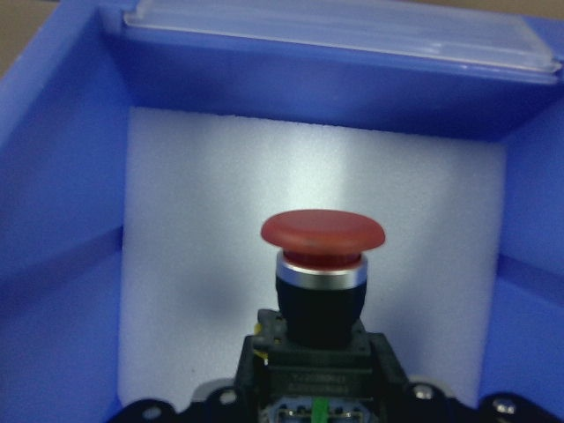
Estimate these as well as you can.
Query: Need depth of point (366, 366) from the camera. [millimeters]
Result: 133
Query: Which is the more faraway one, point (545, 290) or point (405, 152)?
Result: point (405, 152)
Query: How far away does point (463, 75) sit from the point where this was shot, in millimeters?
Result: 151
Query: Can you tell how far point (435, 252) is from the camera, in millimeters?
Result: 194
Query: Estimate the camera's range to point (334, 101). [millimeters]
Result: 171
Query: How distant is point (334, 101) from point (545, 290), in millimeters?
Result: 114
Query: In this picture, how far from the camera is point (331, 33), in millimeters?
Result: 150
